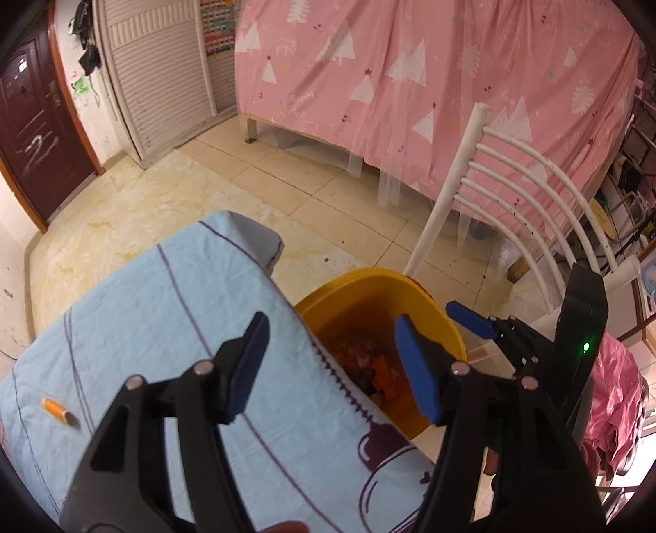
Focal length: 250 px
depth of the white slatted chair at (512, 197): 847 mm
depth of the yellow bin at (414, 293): 350 mm
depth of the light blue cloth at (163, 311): 190 mm
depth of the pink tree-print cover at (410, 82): 854 mm
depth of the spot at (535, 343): 157 mm
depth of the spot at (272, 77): 1139 mm
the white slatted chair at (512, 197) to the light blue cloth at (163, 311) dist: 1170 mm
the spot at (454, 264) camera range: 1164 mm
